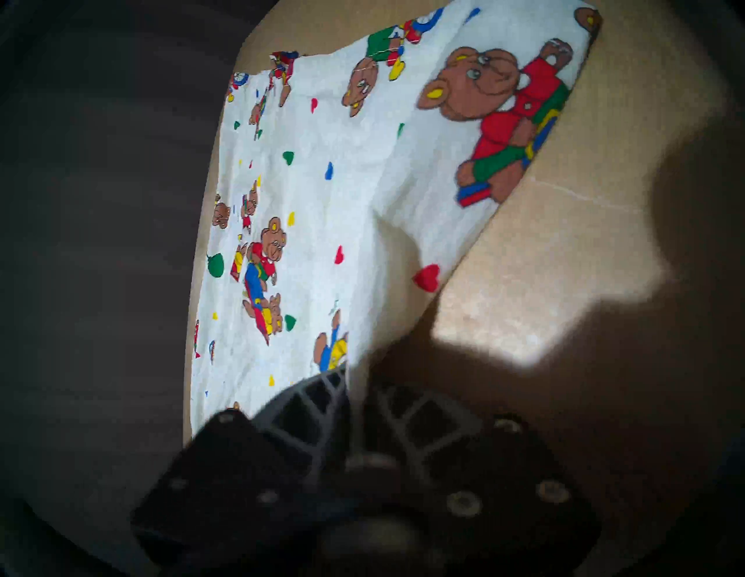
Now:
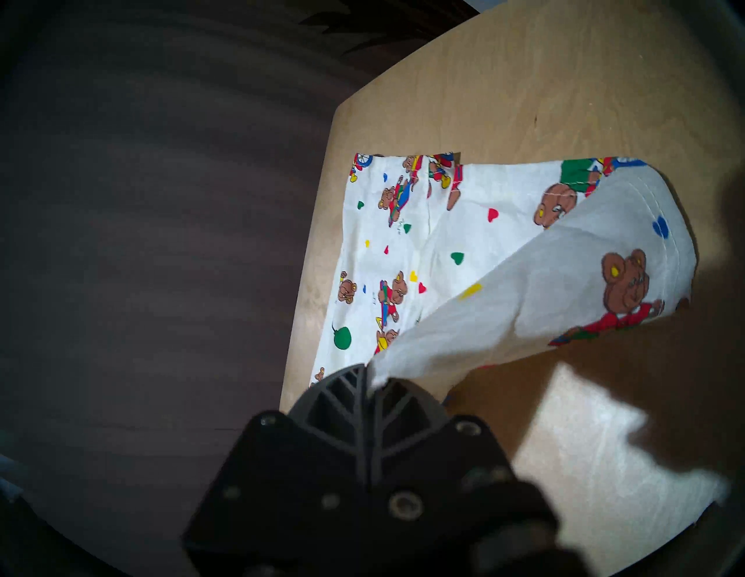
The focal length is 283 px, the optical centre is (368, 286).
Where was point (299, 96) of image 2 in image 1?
[227, 38]
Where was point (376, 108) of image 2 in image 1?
[265, 33]
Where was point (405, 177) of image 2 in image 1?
[268, 87]
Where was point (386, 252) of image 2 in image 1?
[250, 166]
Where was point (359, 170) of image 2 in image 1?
[235, 89]
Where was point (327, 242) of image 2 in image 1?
[217, 173]
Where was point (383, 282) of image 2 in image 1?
[244, 196]
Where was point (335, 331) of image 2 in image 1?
[210, 258]
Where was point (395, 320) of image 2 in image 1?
[249, 232]
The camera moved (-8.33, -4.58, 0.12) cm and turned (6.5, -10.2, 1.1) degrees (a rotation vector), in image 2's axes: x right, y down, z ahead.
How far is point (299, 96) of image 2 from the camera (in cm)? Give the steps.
Match in image 1: (227, 38)
Lens distortion: too large to triangulate
Depth ≈ 87.9 cm
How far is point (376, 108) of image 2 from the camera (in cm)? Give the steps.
Match in image 1: (265, 33)
Lens distortion: too large to triangulate
Depth ≈ 33.9 cm
